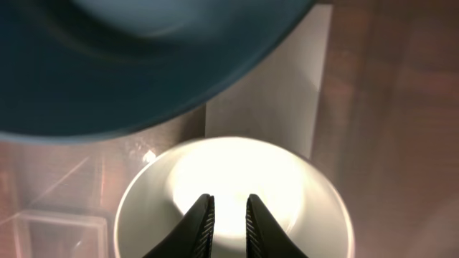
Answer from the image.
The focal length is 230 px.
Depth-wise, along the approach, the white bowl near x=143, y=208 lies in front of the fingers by 4 centimeters.
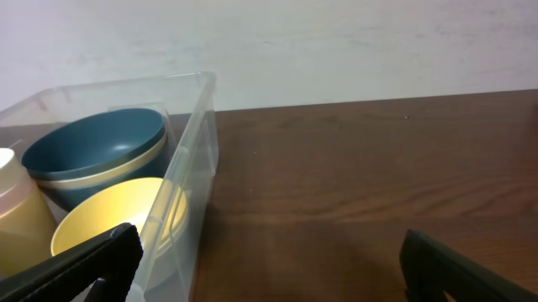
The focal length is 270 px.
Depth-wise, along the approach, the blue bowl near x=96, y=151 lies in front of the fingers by 29 centimeters.
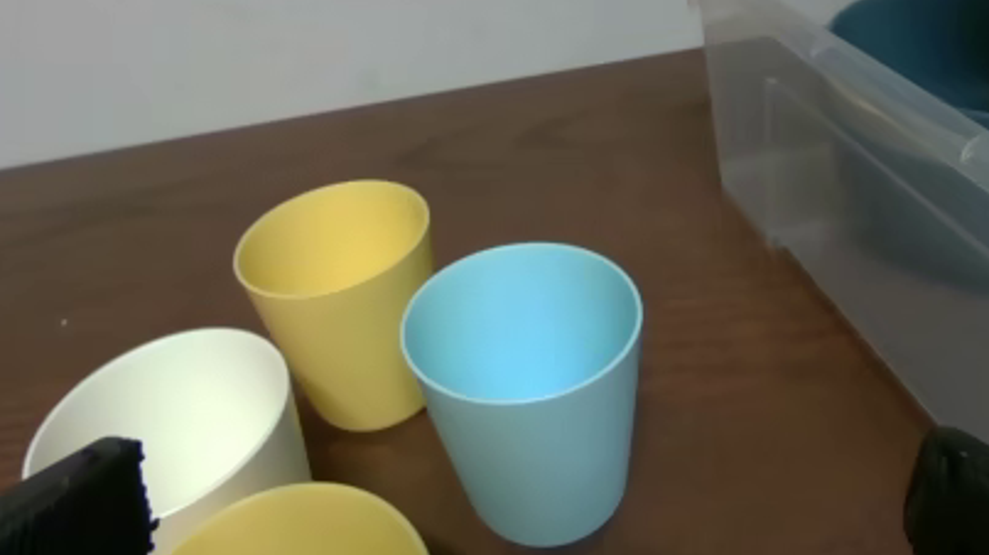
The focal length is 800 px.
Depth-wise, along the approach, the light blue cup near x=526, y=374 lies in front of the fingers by 17 centimeters.
